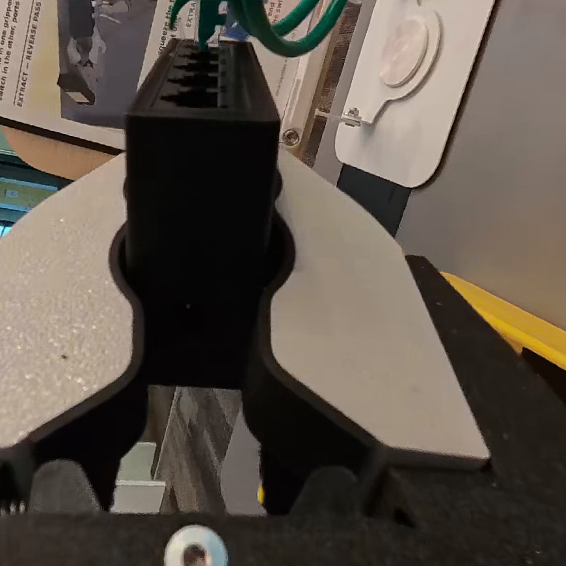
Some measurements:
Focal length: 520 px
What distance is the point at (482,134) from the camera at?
That's 404 millimetres.
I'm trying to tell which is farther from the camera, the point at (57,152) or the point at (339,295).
The point at (57,152) is more distant.
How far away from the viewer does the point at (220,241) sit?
Approximately 85 millimetres.
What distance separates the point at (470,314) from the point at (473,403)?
It comes to 17 millimetres.
